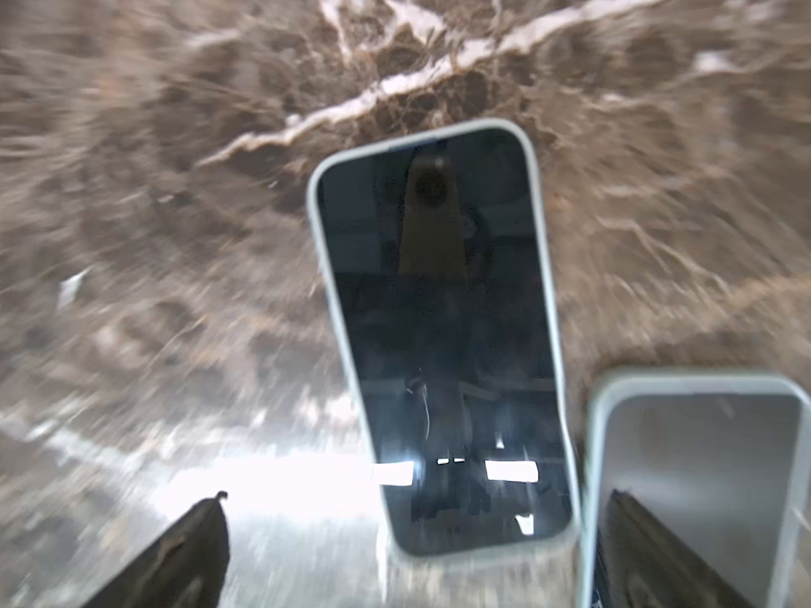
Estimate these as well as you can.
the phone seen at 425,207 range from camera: 13.5 centimeters
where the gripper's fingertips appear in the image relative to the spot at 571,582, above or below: above
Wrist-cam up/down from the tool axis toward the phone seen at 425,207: up
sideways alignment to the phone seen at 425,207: right: 0.5 centimeters
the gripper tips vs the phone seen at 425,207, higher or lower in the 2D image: lower
